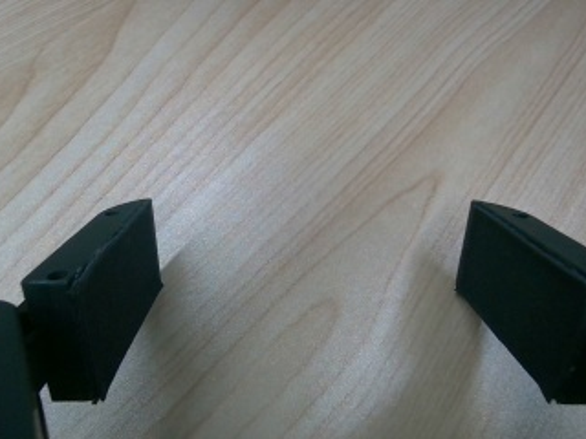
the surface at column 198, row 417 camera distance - 87 mm
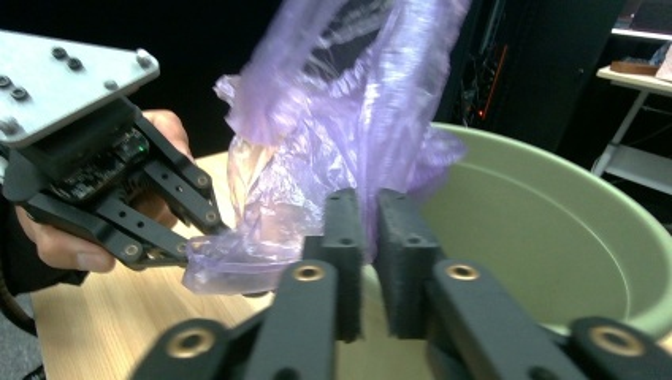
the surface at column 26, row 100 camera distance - 127 mm
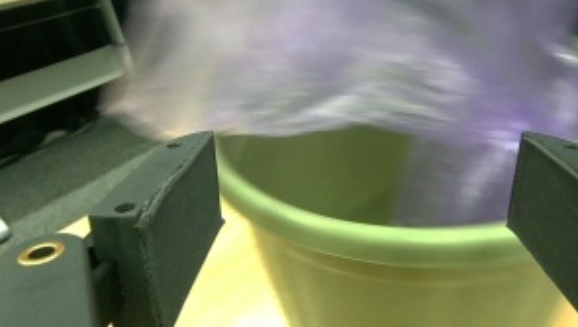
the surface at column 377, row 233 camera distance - 133 mm
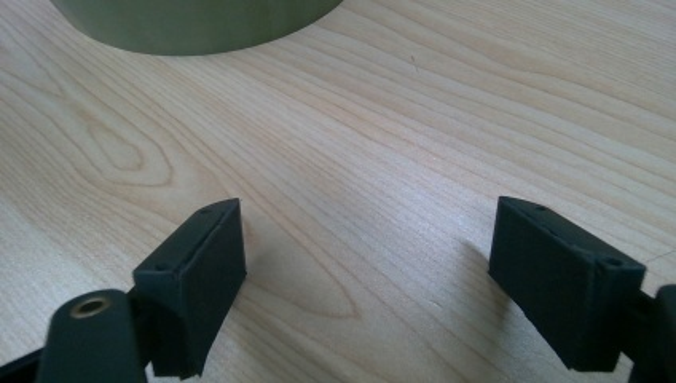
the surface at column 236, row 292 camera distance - 92 mm
